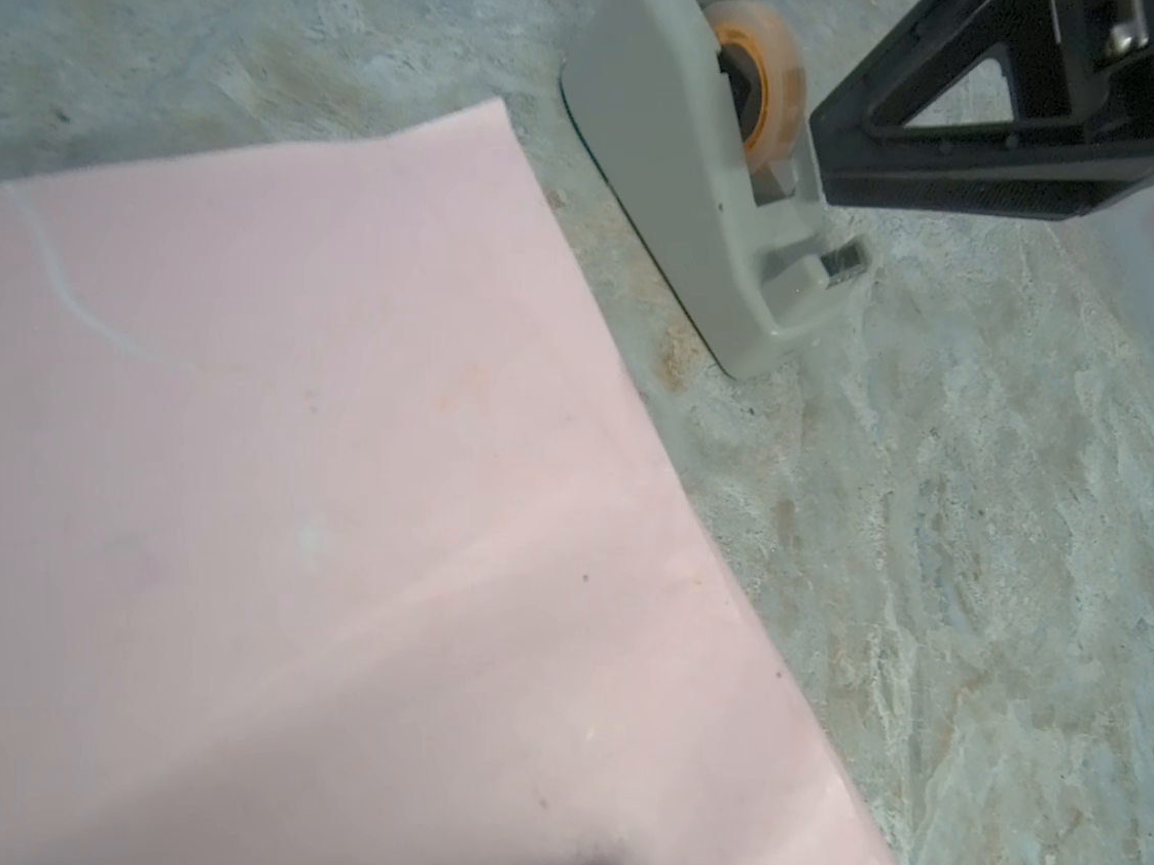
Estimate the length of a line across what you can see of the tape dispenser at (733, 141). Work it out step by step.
Real size ~ 6.6 cm
Edges: (622, 208), (807, 97)
Size in the image = sqrt((807 - 622)**2 + (208 - 97)**2) = 216 px
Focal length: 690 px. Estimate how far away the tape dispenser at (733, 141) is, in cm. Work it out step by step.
Depth = focal length * real size / size in the image = 690 * 6.6 / 216 = 21.1 cm
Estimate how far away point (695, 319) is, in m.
0.238
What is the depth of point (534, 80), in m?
0.234
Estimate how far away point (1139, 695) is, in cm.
32.4
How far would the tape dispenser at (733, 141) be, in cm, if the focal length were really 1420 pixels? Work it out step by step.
Depth = focal length * real size / size in the image = 1420 * 6.6 / 216 = 43.4 cm
